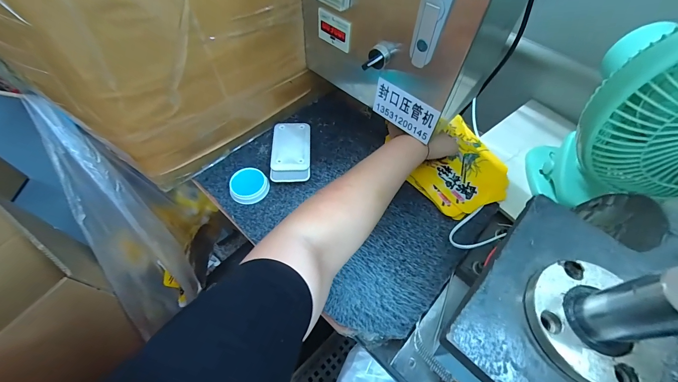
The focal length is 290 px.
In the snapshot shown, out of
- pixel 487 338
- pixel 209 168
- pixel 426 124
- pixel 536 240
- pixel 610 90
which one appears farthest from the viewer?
pixel 209 168

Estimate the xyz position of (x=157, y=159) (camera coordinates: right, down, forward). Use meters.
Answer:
(-0.269, -0.046, 0.434)

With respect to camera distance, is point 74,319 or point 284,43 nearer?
point 284,43

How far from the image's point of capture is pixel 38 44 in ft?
1.02

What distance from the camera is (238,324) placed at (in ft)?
0.80

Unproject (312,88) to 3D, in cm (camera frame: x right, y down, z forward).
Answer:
(-4.9, -19.0, 54.1)

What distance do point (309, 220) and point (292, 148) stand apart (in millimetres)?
201

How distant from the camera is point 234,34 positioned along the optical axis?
37.0 centimetres

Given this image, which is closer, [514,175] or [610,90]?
[610,90]

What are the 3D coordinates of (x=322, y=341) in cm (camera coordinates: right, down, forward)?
(-4.4, 41.1, 80.1)

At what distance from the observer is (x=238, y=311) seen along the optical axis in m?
0.25

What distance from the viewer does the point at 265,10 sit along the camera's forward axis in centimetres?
38.5

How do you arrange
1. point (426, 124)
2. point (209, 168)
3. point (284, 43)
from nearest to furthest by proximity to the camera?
1. point (426, 124)
2. point (284, 43)
3. point (209, 168)

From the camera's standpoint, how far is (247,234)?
449 millimetres

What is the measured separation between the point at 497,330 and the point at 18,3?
1.444 feet

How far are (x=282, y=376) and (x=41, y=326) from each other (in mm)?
618

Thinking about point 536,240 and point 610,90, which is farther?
point 610,90

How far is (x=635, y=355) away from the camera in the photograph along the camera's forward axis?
0.12 metres

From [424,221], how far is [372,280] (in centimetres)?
12.8

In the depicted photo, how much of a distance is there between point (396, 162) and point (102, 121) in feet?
1.25

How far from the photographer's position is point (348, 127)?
22.18 inches

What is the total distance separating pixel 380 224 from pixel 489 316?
32.3 centimetres

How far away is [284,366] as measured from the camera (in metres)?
0.23
